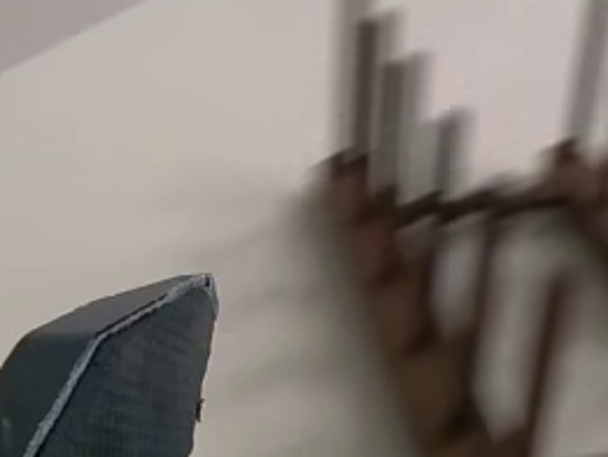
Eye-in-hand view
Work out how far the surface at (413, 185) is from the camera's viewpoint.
15.2 inches
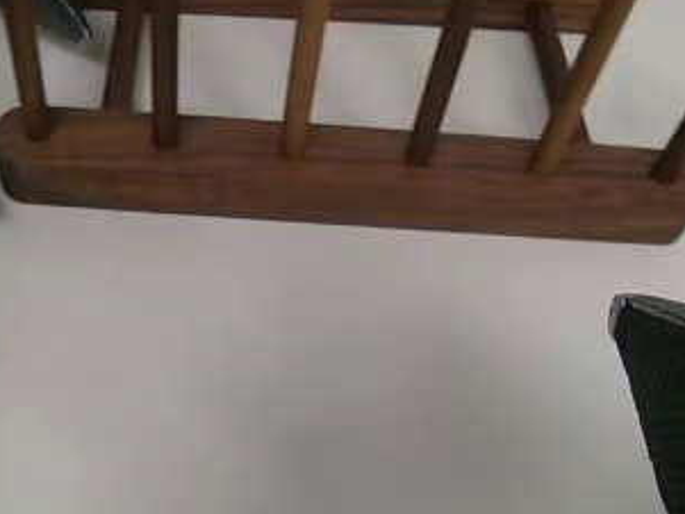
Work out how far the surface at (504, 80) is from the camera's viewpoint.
12.6 inches
